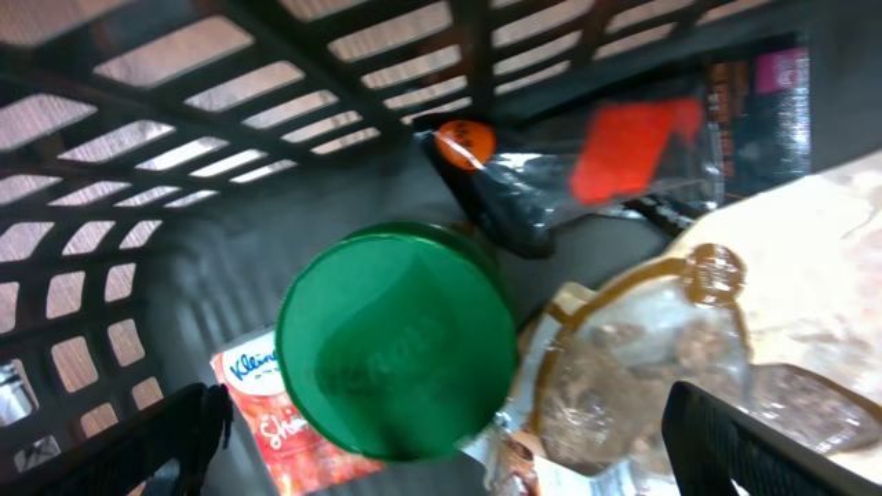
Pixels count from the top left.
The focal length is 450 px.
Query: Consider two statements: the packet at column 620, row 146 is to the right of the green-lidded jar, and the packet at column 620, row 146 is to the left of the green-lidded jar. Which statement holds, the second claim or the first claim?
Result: the first claim
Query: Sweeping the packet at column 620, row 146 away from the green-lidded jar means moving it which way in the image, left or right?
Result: right
